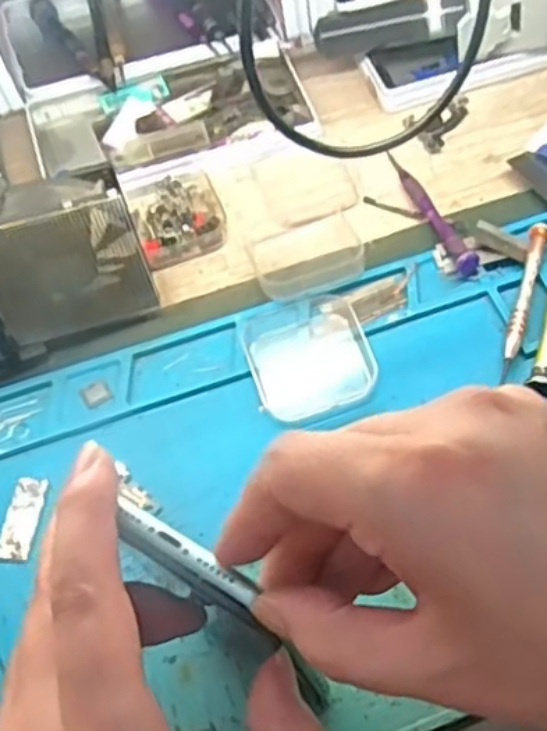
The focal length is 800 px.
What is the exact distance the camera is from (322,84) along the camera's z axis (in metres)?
0.589

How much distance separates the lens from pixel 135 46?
2.104ft

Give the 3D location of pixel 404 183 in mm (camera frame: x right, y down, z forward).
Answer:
(85, -114, 517)

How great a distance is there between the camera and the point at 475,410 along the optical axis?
178 millimetres

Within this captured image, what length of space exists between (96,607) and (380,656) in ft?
0.256

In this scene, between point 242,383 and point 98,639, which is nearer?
point 98,639

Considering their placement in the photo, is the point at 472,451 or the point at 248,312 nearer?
the point at 472,451

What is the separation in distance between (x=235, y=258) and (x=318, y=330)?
0.262 feet

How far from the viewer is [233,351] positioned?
17.94 inches

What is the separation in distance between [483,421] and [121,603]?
11.4cm

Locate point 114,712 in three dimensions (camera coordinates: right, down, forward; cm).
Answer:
(-4.0, 8.9, 20.4)

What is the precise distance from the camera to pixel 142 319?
48.5 centimetres

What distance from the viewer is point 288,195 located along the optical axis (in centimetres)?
52.3

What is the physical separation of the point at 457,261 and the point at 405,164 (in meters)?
0.097

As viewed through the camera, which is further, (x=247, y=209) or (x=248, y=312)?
(x=247, y=209)

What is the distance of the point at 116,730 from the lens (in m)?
0.203

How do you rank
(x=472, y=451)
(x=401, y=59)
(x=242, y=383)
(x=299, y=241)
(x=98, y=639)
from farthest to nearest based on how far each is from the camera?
(x=401, y=59), (x=299, y=241), (x=242, y=383), (x=98, y=639), (x=472, y=451)

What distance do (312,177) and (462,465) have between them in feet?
1.274

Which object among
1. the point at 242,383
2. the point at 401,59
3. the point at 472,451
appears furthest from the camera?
the point at 401,59

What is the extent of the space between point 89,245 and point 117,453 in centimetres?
10.8

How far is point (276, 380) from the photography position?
440 millimetres

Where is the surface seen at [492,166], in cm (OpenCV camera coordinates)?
(14.2, -12.6, 51.7)

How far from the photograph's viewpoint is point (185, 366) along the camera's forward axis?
0.457 meters
